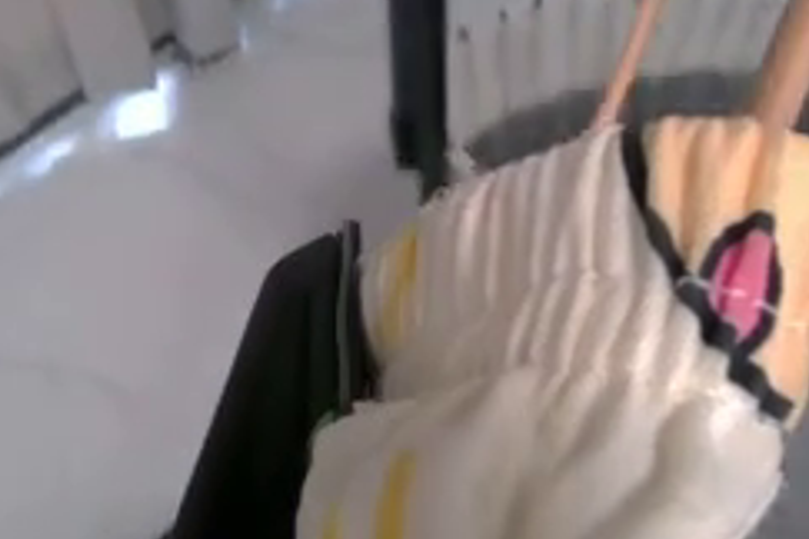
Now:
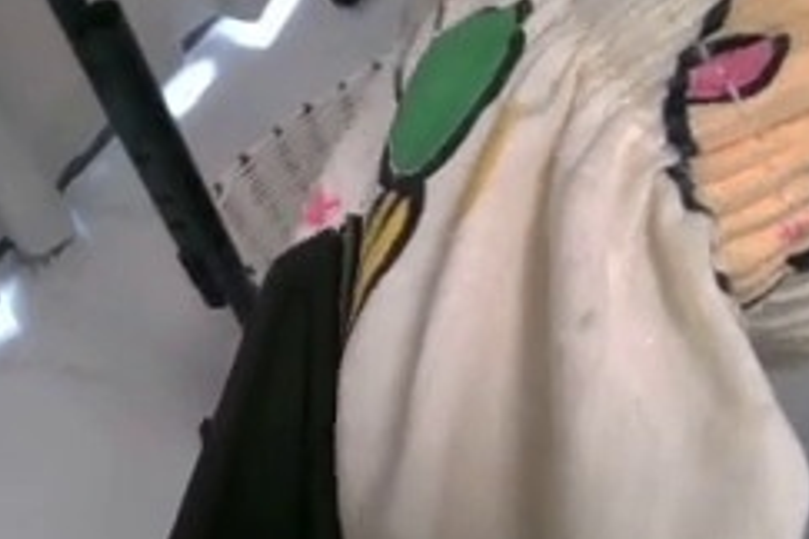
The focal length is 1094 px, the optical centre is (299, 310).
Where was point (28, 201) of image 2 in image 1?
[207, 2]
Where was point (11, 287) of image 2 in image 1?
[167, 79]
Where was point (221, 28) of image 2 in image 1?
out of view
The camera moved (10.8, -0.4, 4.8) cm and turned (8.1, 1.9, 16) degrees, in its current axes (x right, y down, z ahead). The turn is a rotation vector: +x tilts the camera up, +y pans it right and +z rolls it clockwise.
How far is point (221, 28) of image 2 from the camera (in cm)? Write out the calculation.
Match in image 1: out of view, so can't triangulate
Depth by eye ≈ 173.3 cm
